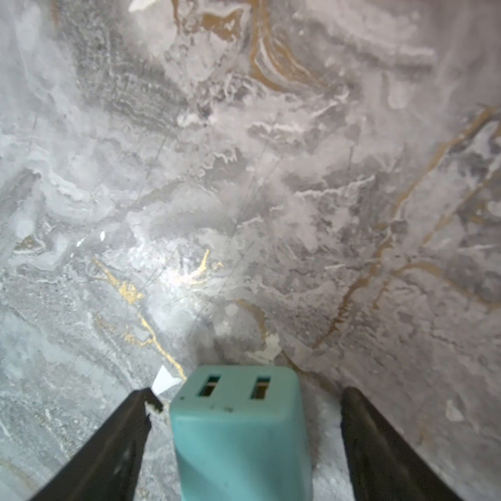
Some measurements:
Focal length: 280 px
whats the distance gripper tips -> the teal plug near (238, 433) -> 1.6 cm
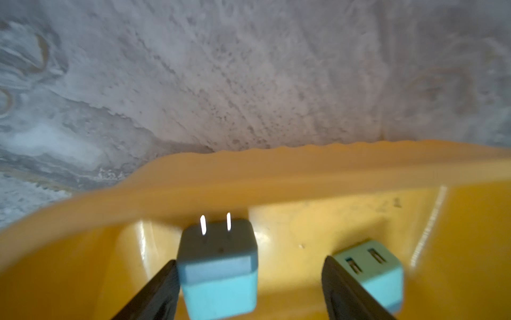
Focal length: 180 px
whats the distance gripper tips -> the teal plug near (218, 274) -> 1.8 cm
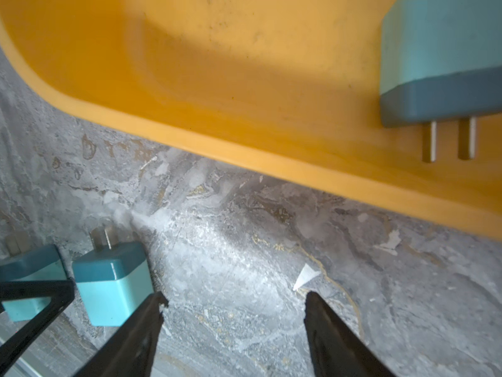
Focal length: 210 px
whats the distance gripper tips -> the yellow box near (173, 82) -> 11.9 cm
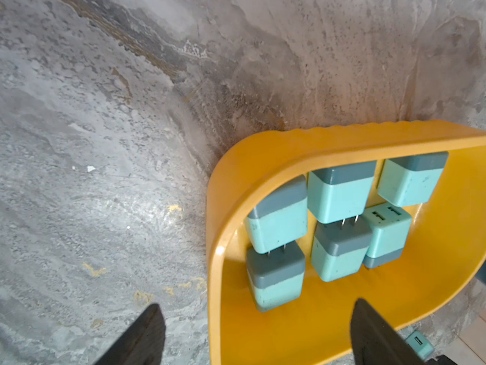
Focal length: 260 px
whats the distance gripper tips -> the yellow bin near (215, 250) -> 2.7 cm
